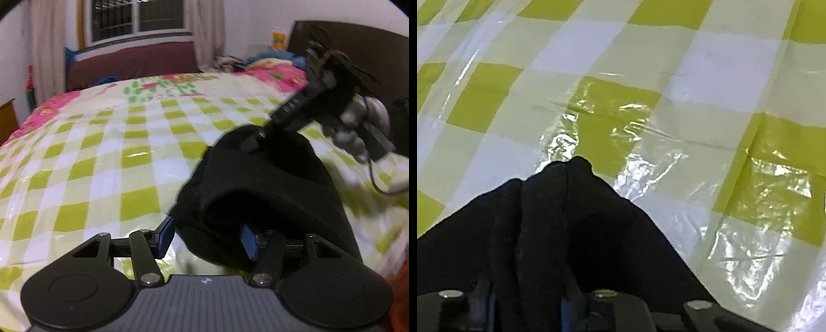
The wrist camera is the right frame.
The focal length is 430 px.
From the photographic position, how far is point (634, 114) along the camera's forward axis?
9.75 inches

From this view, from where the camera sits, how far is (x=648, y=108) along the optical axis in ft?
0.809

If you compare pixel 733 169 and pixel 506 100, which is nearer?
pixel 733 169

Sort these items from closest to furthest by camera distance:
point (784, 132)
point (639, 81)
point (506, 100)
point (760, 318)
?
point (760, 318) < point (784, 132) < point (639, 81) < point (506, 100)

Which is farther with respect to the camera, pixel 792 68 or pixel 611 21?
pixel 611 21

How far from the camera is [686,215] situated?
0.203 metres

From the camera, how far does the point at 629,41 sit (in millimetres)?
285

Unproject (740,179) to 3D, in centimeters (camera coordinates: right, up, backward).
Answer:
(5.6, -0.6, -20.2)

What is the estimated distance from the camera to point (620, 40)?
28.9 centimetres

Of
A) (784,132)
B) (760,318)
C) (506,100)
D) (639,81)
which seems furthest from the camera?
(506,100)

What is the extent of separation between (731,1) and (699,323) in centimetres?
23.7

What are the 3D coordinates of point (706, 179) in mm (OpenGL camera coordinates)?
(41, -6, -209)

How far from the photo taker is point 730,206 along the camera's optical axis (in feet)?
0.647

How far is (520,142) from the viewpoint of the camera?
273 mm

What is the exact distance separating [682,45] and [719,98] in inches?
2.04

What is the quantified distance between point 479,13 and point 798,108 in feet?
1.038

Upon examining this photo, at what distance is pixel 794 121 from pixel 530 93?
0.576ft

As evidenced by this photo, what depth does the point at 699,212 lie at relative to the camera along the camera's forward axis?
20.2cm

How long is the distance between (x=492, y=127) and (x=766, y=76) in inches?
7.24

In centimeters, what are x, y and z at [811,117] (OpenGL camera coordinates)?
(9.6, 2.3, -20.2)

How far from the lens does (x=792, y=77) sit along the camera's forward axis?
0.219 meters

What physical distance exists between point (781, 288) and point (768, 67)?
12.0cm
